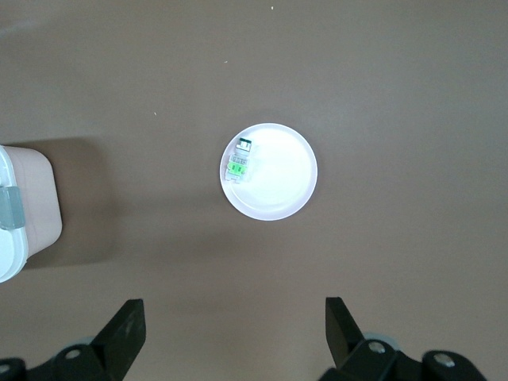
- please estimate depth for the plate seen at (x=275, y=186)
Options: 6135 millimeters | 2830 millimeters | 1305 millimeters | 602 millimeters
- 602 millimeters
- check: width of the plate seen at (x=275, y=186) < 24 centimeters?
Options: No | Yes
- Yes
